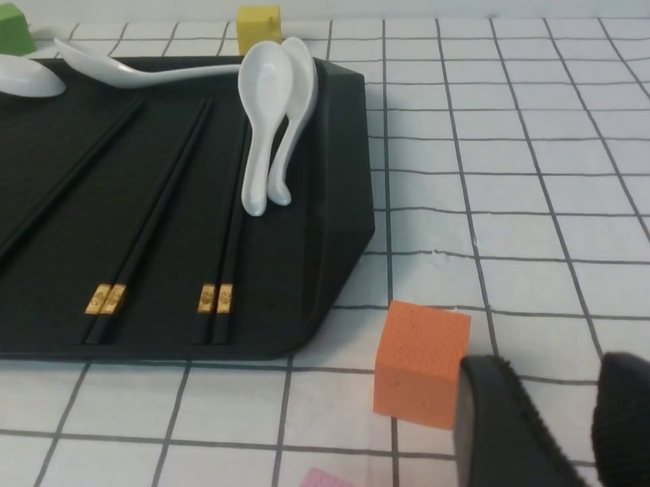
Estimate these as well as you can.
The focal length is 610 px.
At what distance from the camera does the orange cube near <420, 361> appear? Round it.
Approximately 10 inches.

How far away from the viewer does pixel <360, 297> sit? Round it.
Approximately 13 inches.

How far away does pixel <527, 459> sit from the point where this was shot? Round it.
Approximately 3 inches.

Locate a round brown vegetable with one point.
I can't spot any round brown vegetable.

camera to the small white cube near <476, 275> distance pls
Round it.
I can't answer that: there isn't a small white cube in the photo.

